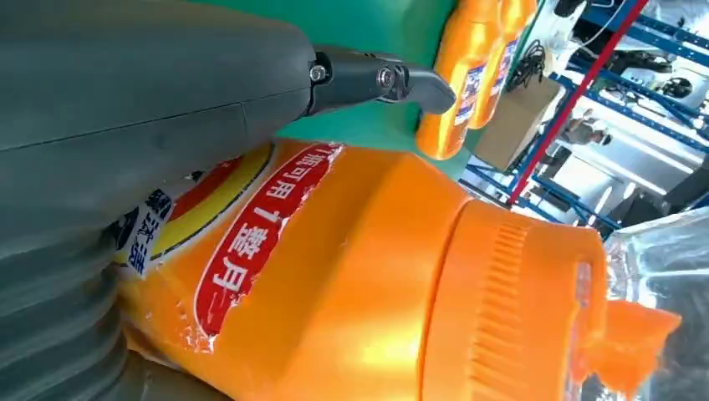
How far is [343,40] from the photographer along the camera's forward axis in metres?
0.336

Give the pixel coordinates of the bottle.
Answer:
[359, 276]
